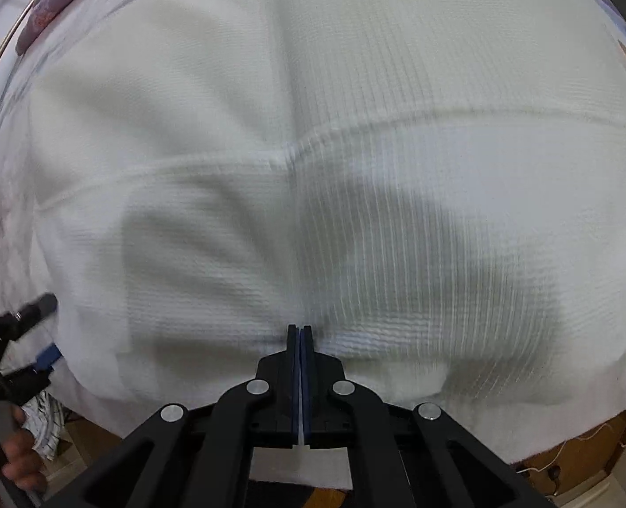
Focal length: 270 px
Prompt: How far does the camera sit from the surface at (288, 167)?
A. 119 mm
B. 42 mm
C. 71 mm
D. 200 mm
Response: A

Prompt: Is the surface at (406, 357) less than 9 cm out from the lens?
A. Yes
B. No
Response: B

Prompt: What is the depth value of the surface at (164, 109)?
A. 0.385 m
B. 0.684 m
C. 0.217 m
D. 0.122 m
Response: D

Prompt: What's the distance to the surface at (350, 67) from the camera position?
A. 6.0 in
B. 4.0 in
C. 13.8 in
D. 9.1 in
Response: B

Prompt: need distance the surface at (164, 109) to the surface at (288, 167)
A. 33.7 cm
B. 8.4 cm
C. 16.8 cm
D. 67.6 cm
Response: B

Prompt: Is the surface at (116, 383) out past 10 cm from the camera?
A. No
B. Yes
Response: B

